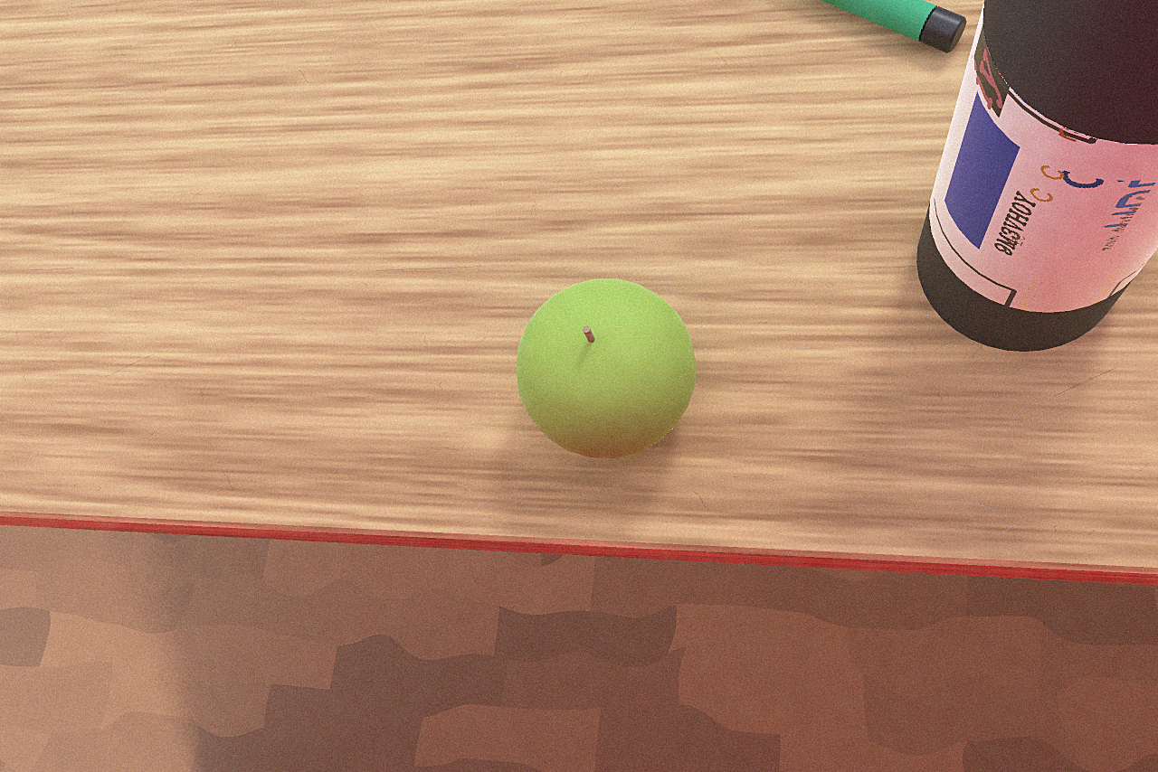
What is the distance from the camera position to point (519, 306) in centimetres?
44.3

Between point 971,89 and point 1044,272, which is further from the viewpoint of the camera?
point 1044,272

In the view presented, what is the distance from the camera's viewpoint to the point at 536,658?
1162 mm

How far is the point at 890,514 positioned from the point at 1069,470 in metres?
0.07

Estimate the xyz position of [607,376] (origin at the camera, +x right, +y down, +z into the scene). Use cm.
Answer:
(1.0, -0.3, 36.1)

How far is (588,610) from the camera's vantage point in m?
1.17

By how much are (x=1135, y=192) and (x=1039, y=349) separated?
124 millimetres

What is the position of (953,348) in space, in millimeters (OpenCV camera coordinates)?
(144, -14, 403)

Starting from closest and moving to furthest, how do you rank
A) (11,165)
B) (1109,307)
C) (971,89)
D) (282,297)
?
(971,89)
(1109,307)
(282,297)
(11,165)

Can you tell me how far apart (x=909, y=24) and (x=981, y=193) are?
152 mm

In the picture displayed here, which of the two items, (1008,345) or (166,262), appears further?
(166,262)

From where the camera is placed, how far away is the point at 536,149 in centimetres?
46.5

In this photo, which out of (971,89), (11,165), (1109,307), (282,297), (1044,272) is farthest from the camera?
(11,165)

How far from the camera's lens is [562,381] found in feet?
1.20

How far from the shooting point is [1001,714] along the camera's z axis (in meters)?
1.06

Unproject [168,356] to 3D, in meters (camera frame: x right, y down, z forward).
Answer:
(-0.183, -0.013, 0.467)

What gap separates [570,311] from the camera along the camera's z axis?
0.37m

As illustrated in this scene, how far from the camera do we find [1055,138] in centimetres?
26.9

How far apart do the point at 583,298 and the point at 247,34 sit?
0.26 metres

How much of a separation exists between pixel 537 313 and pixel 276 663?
96.3 cm

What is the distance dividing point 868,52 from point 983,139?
0.17 m

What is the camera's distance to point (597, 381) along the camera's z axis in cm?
36.1
